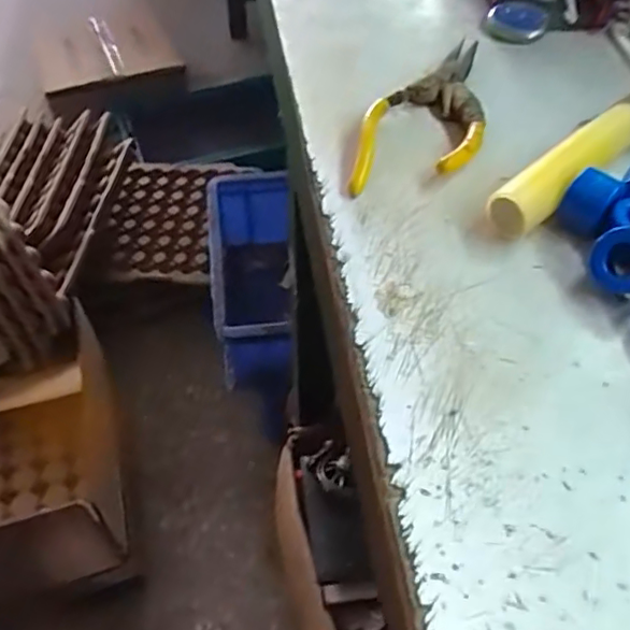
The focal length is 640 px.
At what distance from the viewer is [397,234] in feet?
0.995

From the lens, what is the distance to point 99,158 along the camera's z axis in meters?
1.232

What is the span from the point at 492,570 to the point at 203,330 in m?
0.978

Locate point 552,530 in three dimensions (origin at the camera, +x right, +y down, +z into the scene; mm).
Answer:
(80, 73, 216)

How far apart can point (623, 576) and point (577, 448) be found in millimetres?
46

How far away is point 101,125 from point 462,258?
1.149 meters

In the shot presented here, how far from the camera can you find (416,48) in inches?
21.11

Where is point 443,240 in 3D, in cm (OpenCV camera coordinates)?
(6.1, -3.5, 30.3)

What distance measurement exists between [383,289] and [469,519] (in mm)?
106

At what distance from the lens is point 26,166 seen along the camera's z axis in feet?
4.467

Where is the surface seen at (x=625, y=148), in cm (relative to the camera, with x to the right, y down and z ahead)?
(17.1, -9.2, 35.3)

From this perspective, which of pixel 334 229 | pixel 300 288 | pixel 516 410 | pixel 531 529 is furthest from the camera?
pixel 300 288

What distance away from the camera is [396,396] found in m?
0.247

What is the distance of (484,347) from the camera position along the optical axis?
262mm

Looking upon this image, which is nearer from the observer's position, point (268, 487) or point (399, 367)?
point (399, 367)

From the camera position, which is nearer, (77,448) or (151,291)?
(77,448)

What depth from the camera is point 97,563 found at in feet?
2.491

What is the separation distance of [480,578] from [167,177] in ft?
4.146

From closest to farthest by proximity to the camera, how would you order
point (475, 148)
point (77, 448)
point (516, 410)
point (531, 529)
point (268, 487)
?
point (531, 529)
point (516, 410)
point (475, 148)
point (77, 448)
point (268, 487)

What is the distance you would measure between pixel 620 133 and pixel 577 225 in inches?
3.53

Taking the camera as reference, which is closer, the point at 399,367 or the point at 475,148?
the point at 399,367

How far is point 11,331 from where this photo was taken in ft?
3.222

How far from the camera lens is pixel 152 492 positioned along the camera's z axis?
3.361 feet
